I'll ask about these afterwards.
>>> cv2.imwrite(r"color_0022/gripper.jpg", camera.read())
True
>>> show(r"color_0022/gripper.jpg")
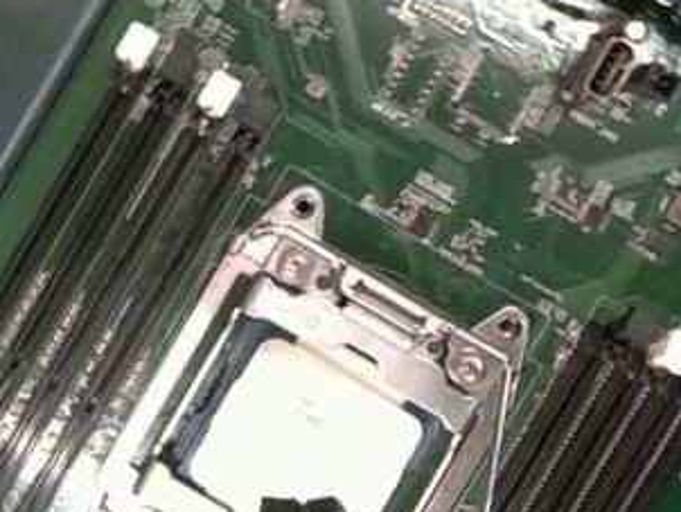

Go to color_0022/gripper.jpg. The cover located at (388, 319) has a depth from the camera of 208 mm.
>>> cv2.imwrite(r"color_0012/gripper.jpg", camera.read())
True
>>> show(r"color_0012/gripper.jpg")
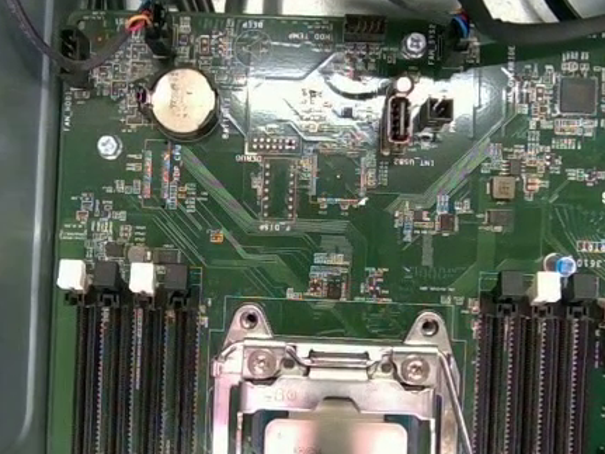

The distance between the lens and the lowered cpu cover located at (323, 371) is 165 mm.
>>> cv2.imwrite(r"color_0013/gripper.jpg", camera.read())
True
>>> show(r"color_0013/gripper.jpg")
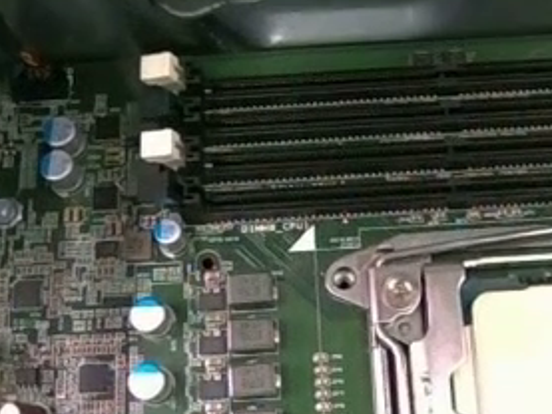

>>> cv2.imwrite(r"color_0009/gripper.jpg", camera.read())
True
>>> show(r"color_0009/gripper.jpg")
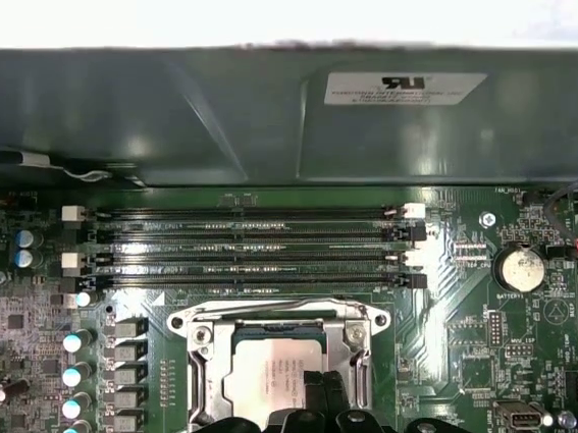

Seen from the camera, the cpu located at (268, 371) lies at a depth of 177 mm.
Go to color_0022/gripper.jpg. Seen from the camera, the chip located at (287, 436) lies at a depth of 206 mm.
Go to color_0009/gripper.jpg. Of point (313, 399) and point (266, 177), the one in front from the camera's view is point (313, 399).
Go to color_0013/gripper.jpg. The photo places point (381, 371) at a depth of 173 mm.
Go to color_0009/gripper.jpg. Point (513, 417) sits 171 mm from the camera.
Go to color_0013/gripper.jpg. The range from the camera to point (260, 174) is 193 mm.
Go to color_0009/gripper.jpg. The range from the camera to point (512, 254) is 182 mm.
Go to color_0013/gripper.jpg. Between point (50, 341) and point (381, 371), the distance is 77 mm.
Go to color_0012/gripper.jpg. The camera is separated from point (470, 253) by 173 mm.
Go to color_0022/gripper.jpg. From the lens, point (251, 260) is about 208 mm away.
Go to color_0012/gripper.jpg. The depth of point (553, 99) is 177 mm.
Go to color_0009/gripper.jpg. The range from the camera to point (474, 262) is 188 mm.
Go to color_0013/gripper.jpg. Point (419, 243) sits 184 mm from the camera.
